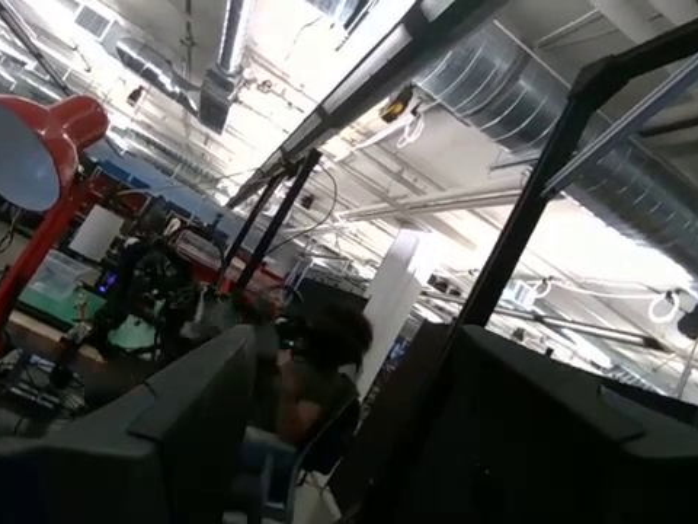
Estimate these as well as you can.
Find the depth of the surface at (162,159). 5601 millimetres
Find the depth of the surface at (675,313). 4244 millimetres
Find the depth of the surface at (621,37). 2262 millimetres
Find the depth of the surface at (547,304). 5413 millimetres
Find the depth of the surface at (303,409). 2007 millimetres
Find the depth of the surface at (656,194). 2764 millimetres
